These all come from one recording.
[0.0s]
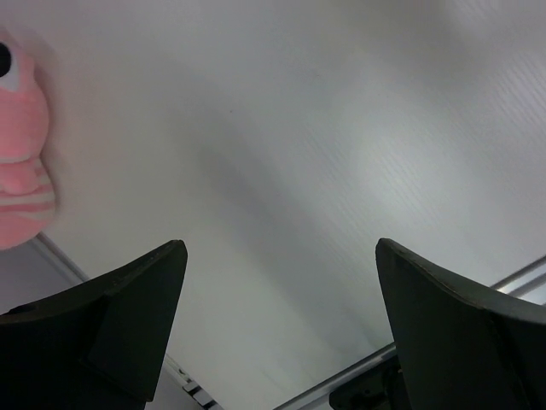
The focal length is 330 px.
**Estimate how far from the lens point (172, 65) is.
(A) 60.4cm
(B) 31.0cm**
(B) 31.0cm

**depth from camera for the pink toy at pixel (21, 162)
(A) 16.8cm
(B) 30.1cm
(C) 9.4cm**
(B) 30.1cm

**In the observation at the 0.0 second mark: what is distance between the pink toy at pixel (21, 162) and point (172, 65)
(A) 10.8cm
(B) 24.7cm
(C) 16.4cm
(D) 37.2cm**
(C) 16.4cm

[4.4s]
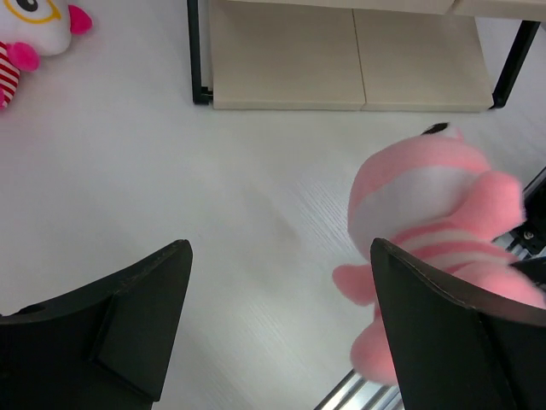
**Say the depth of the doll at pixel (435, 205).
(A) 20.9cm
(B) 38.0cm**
(A) 20.9cm

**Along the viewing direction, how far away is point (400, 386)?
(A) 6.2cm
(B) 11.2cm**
(B) 11.2cm

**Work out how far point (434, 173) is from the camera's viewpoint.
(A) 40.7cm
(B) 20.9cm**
(B) 20.9cm

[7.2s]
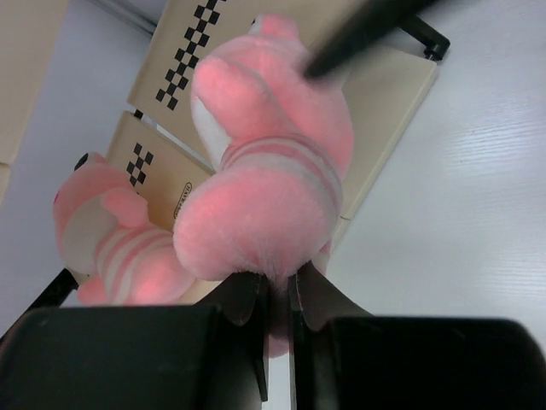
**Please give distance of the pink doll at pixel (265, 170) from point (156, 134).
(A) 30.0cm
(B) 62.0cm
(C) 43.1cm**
(A) 30.0cm

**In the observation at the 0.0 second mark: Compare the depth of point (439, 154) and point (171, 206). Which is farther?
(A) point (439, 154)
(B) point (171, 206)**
(B) point (171, 206)

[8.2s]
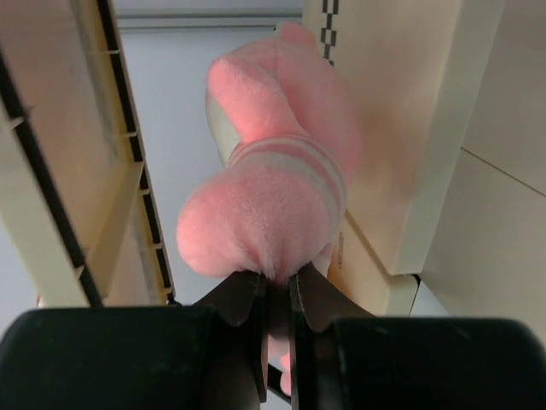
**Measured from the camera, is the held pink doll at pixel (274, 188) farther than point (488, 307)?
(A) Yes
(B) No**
(B) No

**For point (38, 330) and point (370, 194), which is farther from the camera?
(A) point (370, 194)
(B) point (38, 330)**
(A) point (370, 194)

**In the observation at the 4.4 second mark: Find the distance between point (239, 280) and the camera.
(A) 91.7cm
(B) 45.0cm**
(B) 45.0cm

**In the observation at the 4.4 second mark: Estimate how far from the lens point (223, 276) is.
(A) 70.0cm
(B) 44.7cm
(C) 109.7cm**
(B) 44.7cm

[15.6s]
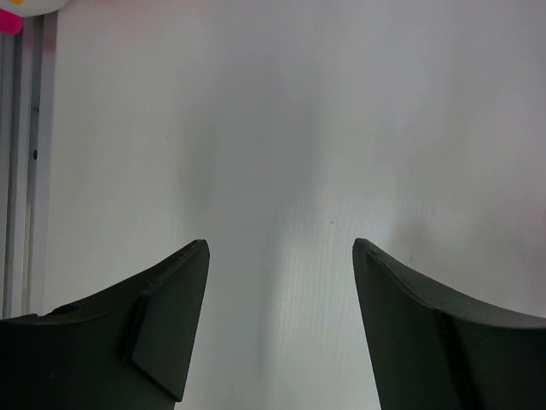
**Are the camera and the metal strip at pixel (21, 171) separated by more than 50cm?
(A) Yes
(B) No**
(B) No

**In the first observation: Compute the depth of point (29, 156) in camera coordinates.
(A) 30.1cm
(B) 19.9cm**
(A) 30.1cm

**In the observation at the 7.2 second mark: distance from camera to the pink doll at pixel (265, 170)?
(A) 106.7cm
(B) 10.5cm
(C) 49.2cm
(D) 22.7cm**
(B) 10.5cm

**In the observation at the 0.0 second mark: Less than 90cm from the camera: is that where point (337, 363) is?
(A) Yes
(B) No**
(A) Yes

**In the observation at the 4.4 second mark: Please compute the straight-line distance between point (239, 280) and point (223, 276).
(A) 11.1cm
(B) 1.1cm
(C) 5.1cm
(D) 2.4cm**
(D) 2.4cm

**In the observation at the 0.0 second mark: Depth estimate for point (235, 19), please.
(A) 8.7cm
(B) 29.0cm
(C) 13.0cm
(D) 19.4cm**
(B) 29.0cm

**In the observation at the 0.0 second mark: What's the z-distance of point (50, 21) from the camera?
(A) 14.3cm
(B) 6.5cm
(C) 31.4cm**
(C) 31.4cm

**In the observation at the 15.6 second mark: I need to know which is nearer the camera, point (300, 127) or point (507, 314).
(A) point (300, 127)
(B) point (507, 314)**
(B) point (507, 314)

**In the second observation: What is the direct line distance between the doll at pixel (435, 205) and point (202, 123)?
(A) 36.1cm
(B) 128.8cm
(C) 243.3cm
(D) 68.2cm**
(A) 36.1cm

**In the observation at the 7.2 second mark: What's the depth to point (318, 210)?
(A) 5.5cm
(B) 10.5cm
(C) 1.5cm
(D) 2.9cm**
(B) 10.5cm

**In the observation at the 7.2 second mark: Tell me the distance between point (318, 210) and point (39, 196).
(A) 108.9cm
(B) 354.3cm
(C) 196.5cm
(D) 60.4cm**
(D) 60.4cm

